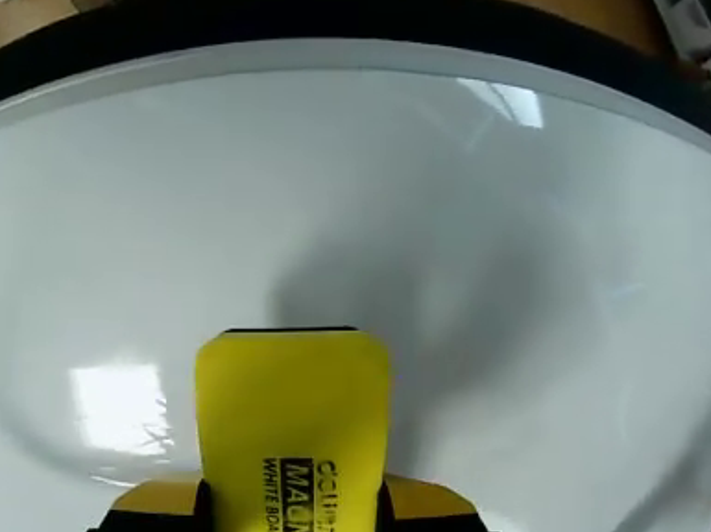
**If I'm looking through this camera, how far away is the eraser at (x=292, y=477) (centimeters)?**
8 cm

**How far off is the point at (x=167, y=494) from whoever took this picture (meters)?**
0.07 m

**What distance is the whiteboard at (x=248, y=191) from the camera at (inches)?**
6 in

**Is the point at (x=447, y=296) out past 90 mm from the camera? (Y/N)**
Y

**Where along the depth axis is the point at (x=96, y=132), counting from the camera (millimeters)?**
135 mm

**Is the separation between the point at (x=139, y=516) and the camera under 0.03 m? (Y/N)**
N

